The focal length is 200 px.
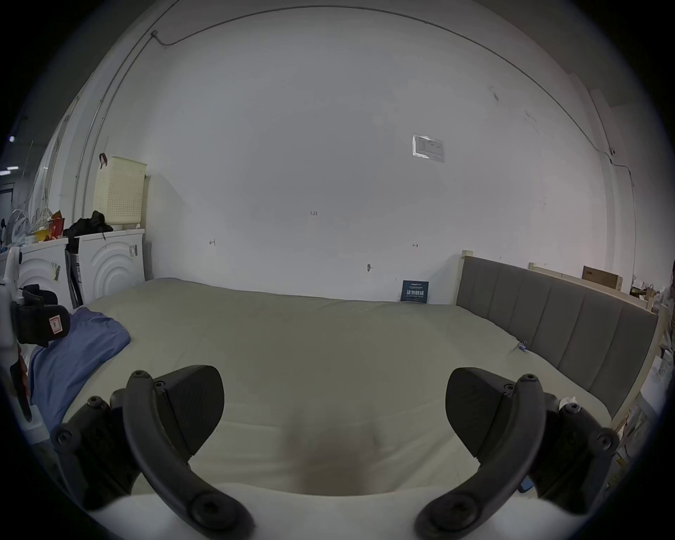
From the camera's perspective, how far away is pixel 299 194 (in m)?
1.062

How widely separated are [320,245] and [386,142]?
2.448 feet

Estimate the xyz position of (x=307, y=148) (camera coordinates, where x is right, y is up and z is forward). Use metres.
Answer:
(-0.175, 0.704, 1.013)

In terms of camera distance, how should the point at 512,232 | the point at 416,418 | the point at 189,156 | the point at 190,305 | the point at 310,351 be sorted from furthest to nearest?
the point at 512,232
the point at 189,156
the point at 190,305
the point at 310,351
the point at 416,418

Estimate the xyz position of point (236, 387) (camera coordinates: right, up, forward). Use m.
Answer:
(-0.233, -0.269, 0.369)

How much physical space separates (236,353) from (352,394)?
1.124 ft

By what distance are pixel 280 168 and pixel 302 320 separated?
0.851 meters

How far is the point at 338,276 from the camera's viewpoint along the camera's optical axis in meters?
1.148

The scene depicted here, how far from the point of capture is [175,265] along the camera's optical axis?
3.632ft

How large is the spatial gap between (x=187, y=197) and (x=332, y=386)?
139.0 cm

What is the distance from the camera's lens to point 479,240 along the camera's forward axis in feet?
3.717

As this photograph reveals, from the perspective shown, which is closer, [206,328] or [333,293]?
[206,328]

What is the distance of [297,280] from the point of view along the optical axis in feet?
3.750

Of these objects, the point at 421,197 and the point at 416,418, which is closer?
the point at 416,418

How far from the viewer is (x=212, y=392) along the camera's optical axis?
0.069 metres

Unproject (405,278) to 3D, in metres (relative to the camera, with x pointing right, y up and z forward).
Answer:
(0.407, -0.051, 1.162)

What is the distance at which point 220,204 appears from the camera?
105.4cm

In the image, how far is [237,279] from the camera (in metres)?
1.134

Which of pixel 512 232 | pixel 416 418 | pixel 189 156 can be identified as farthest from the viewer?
pixel 512 232

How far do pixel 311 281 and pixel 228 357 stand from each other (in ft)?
2.342

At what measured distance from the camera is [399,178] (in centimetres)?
105.8

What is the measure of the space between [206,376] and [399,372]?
0.525 metres
